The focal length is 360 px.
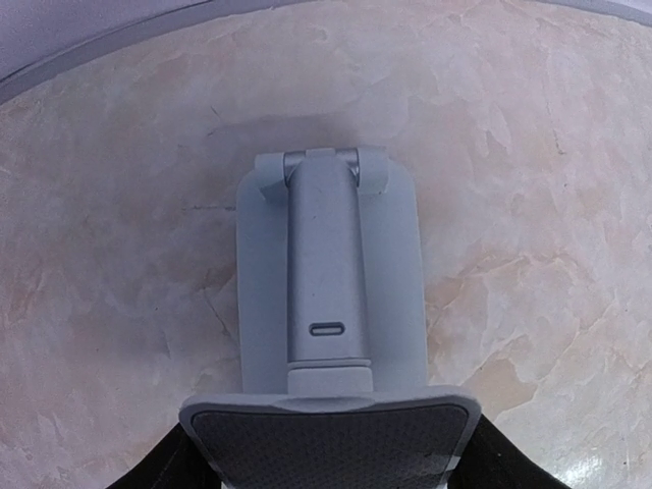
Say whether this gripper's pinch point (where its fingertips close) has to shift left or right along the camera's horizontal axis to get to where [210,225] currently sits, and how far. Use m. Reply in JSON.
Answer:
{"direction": "left", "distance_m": 0.048}

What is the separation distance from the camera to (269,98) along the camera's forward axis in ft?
0.471

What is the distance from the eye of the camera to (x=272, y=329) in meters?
0.123

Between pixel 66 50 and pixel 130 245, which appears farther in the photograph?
pixel 66 50

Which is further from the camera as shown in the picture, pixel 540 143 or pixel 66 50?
pixel 66 50

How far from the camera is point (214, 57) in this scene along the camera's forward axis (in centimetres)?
14.7

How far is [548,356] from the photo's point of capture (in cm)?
13.0

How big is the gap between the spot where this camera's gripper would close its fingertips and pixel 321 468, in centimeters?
2.7

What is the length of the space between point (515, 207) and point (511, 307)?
0.042 m

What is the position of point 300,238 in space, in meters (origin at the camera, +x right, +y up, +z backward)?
(-0.007, 0.002, -0.093)

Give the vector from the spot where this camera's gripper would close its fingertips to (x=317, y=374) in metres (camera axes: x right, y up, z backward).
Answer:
(-0.003, 0.024, 0.023)

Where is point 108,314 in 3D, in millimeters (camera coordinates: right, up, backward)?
(-95, -30, -135)

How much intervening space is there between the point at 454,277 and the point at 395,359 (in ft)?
0.130

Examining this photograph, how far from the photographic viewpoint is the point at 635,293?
0.131 meters

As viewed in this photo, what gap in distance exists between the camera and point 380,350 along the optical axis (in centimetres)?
12.1

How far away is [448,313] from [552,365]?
5.7 cm

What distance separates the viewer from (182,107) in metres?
0.144

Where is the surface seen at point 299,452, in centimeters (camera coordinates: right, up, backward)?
(-0.6, -4.2, -6.5)

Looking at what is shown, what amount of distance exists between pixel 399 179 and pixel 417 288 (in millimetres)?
41

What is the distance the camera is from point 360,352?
0.075 m

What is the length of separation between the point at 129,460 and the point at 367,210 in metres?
0.153

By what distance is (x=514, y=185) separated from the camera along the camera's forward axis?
5.42 inches

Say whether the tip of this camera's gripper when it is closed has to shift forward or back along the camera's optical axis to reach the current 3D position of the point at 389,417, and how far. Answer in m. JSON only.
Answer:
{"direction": "back", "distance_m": 0.033}

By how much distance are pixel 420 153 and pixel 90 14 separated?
206 millimetres
